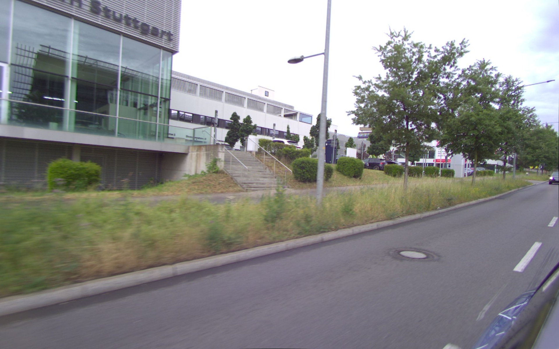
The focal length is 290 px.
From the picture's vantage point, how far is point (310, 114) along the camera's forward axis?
67.6 m

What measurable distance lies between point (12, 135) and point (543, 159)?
75412 mm

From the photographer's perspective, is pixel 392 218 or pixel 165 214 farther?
pixel 392 218

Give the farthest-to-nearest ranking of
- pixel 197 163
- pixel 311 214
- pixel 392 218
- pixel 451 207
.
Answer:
1. pixel 197 163
2. pixel 451 207
3. pixel 392 218
4. pixel 311 214

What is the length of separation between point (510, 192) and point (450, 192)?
11.4 meters

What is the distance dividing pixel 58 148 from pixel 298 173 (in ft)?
43.7

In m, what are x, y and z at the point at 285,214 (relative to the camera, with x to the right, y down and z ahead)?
(0.24, 1.02, 7.04)

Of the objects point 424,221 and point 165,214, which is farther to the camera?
point 424,221

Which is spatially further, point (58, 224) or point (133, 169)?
point (133, 169)

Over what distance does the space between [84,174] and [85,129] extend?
8.86ft

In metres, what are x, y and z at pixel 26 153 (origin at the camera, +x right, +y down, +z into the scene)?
(-12.85, -0.87, 14.91)

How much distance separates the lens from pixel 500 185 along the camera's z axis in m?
21.2

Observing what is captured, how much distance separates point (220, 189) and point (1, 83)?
12274mm

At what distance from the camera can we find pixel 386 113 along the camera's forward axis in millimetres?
13906

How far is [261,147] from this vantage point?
1907cm

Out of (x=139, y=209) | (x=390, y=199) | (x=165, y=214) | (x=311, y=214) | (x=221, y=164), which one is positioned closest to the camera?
(x=139, y=209)

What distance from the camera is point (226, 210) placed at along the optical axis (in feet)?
19.8

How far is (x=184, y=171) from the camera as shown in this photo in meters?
17.3

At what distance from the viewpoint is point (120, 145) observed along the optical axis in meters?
14.5

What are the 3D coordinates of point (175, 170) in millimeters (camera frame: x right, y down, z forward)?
(-6300, -12, 18181)

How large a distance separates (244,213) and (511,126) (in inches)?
888

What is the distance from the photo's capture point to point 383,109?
464 inches

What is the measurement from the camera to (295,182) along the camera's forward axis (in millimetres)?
16480
